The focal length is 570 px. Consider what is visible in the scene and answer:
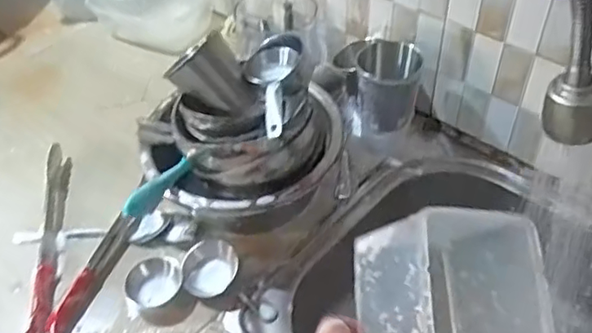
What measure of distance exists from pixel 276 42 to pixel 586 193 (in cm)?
39.5

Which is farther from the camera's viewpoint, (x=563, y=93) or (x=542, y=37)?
(x=542, y=37)

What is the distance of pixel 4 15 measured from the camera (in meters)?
1.090

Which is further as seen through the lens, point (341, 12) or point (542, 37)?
point (341, 12)

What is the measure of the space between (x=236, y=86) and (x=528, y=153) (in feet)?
1.165

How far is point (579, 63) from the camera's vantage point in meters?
0.438

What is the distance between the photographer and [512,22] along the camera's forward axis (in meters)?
0.614

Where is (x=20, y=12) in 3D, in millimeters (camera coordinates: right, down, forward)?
(-539, -301, 1108)

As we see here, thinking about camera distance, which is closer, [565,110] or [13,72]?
[565,110]

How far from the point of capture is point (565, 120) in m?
0.468

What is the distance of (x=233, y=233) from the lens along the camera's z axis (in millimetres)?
677

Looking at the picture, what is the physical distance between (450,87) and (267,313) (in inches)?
14.21

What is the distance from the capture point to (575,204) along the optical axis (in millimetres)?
664

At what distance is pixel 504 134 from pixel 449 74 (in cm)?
10.0

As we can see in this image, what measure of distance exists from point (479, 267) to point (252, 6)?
0.560m

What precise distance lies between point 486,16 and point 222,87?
307 mm

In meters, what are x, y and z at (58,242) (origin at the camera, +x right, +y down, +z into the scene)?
(-0.284, 0.091, 0.675)

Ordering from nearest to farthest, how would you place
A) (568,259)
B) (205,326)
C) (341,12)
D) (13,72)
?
(205,326)
(568,259)
(341,12)
(13,72)

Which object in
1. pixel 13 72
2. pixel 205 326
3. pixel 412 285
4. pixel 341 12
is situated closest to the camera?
pixel 412 285

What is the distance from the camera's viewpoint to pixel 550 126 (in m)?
0.477

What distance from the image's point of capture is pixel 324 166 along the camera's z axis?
2.064 feet

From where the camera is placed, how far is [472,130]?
0.722 metres

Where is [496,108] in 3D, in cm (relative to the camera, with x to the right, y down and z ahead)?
(24.3, -7.1, 68.6)
